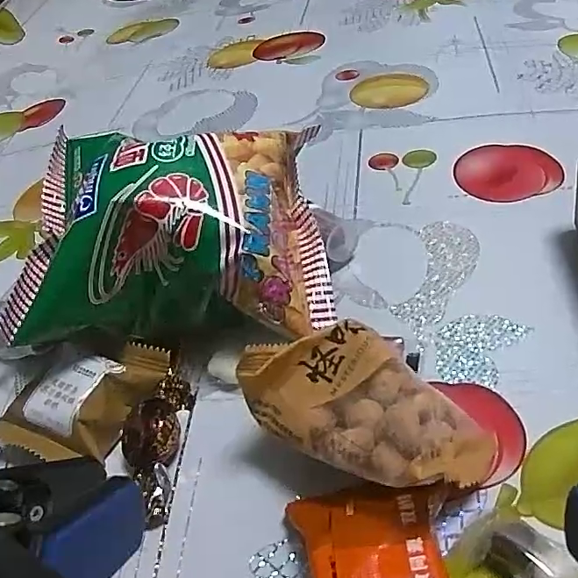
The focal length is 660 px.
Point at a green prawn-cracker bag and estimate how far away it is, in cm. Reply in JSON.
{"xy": [171, 252], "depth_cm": 23.2}
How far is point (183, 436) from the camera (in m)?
0.255
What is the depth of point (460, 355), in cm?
26.1
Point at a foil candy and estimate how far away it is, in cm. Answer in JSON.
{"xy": [153, 431], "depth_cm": 24.1}
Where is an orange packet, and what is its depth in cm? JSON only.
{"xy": [381, 576], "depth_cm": 17.8}
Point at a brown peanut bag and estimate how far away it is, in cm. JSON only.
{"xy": [373, 418], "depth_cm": 20.1}
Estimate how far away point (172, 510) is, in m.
0.230
